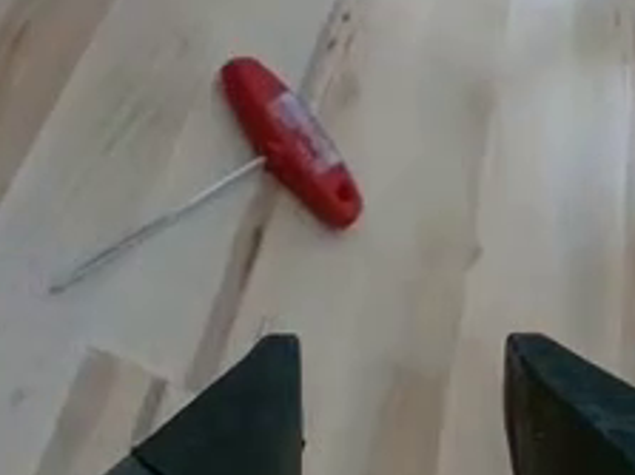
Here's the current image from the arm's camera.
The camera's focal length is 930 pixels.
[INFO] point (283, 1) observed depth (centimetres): 40.3
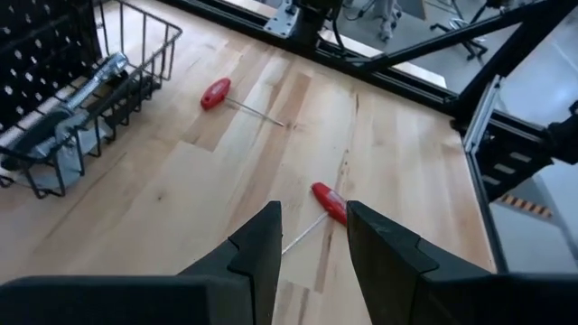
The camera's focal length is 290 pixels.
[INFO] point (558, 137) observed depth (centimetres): 63.6
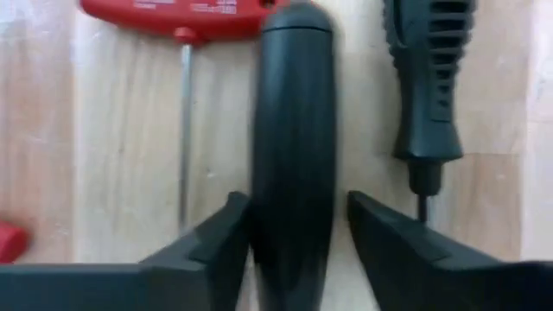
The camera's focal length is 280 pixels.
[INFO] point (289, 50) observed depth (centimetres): 8.1
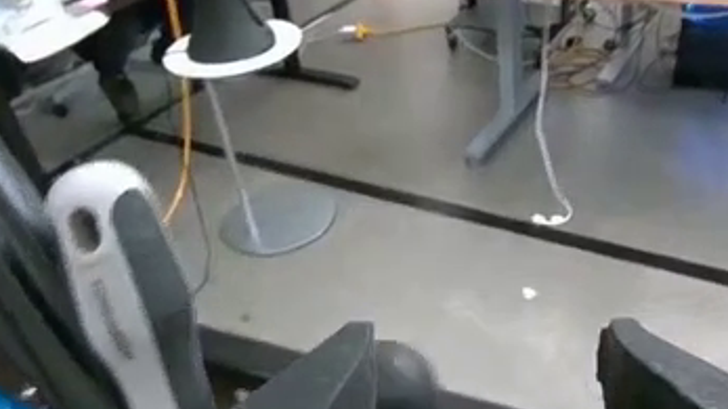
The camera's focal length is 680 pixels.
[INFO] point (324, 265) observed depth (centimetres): 220.3
